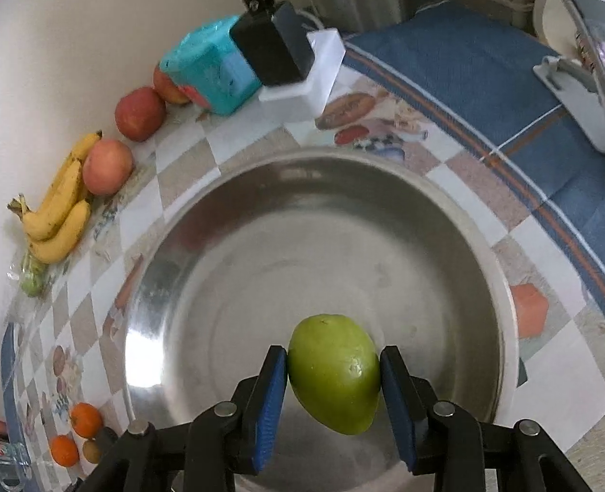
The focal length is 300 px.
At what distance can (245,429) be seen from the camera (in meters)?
0.068

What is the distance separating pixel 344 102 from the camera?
0.727ft

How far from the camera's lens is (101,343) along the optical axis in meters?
0.230

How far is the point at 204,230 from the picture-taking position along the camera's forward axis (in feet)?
0.645

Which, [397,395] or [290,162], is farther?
[290,162]

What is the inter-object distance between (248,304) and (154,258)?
7.7cm

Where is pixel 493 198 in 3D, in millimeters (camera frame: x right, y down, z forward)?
(110, -31, 145)

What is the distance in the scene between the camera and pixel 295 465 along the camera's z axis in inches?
5.10

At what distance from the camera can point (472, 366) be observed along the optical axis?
0.108 metres

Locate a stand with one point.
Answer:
(581, 106)

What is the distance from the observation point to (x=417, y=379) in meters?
0.087

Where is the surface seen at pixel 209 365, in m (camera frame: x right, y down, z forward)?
(-0.063, 0.076, 0.175)

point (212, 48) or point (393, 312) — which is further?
point (212, 48)

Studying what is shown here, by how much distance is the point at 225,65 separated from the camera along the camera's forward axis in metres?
0.230

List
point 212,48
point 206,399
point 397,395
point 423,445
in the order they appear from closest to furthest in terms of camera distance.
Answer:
1. point 423,445
2. point 397,395
3. point 206,399
4. point 212,48

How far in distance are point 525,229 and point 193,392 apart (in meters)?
0.231

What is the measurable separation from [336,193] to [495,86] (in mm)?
168

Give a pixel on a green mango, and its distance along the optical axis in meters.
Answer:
(335, 374), 0.101 meters

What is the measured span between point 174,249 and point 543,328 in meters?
0.231
